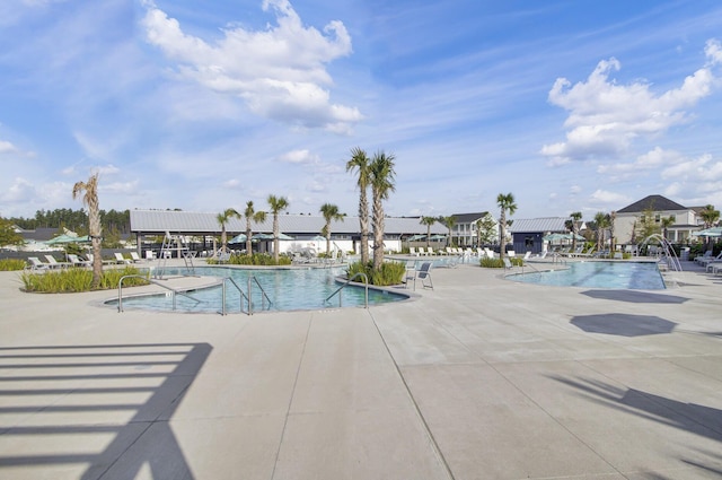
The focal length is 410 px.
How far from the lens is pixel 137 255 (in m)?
33.5

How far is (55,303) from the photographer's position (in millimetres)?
11391

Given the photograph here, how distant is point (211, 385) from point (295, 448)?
1.91 m

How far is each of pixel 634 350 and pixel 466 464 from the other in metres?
4.40

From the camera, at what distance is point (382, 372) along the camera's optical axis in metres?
5.20

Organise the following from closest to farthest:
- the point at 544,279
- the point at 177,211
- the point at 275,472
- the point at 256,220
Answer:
1. the point at 275,472
2. the point at 544,279
3. the point at 256,220
4. the point at 177,211

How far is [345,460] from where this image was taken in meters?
3.13

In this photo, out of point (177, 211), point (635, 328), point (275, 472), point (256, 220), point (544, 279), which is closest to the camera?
point (275, 472)

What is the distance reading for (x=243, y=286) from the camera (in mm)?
17812

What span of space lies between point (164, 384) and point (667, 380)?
5.84 m

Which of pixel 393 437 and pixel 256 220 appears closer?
pixel 393 437

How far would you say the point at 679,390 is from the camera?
4438 mm

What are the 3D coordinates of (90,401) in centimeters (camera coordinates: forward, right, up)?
(432, -283, -169)

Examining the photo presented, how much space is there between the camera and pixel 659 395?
4289mm

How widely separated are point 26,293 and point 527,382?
1601 cm

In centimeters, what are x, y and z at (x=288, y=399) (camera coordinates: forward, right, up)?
(433, -76, -167)

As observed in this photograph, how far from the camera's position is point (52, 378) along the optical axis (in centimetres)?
509

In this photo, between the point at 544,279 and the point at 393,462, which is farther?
the point at 544,279

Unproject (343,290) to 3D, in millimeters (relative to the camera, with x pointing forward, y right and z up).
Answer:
(15539, -658, -1911)

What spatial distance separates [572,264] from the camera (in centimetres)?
2941

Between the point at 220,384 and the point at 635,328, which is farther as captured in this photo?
the point at 635,328

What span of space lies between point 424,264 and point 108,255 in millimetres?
31401

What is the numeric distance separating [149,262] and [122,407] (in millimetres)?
29517
